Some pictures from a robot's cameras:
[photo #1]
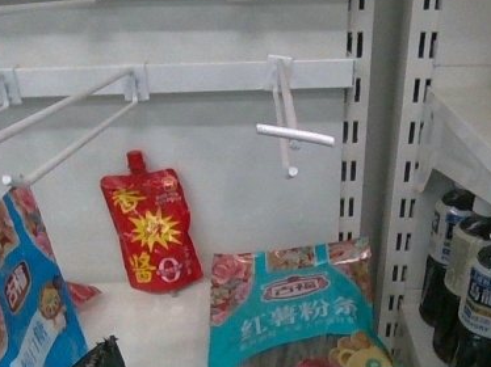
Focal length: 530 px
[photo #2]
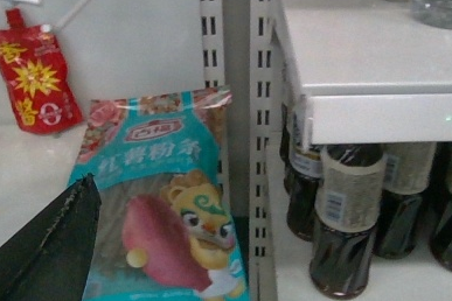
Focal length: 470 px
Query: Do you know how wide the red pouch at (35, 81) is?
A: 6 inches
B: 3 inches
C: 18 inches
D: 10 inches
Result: B
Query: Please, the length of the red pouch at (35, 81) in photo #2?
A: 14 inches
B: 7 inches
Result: B
